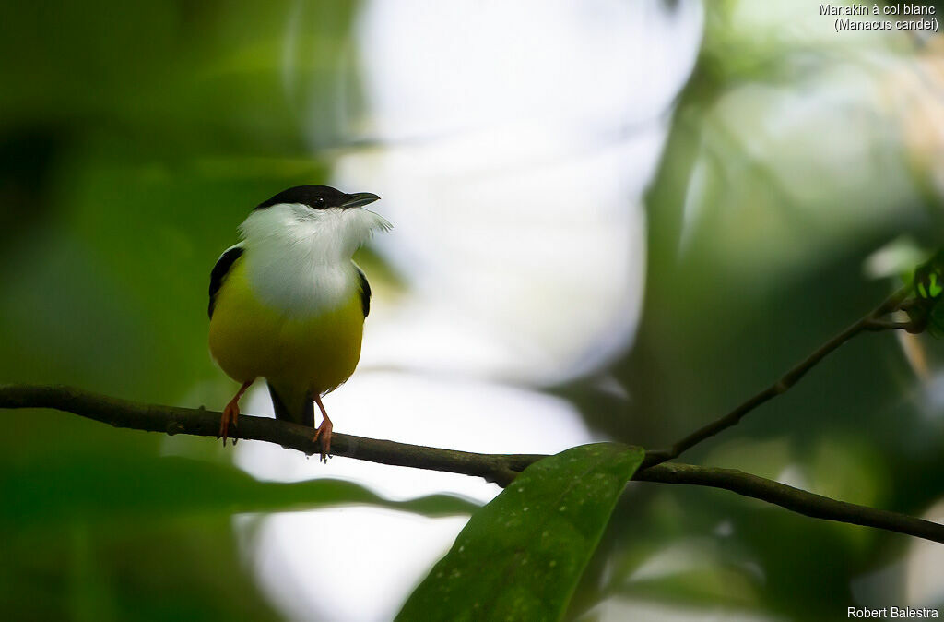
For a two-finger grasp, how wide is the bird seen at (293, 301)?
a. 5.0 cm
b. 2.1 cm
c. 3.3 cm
a
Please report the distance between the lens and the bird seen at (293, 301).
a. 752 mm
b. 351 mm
b
